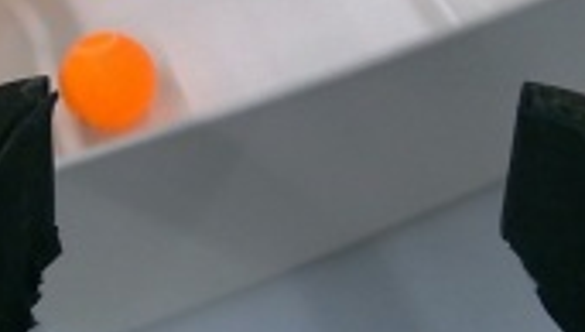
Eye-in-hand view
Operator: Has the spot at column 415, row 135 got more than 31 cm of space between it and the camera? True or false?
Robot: false
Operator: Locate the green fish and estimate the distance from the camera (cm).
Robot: I can't see the green fish here.
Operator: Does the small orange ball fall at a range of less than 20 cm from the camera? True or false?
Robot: false
